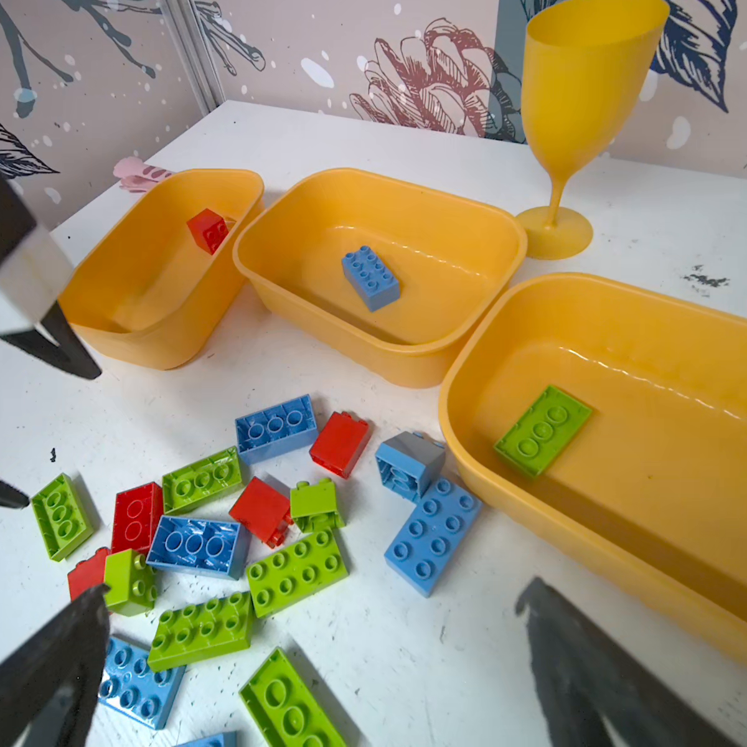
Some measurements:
Question: If x runs from the photo's left edge rightward, is the small red lego at x=140, y=502's x minus the small green brick at x=551, y=421's x negative?
Answer: yes

Question: If I put my fingers on the left side of the small red lego at x=140, y=502, from the camera's view, are they between the small red lego at x=140, y=502 and the small green brick at x=551, y=421?
Answer: no

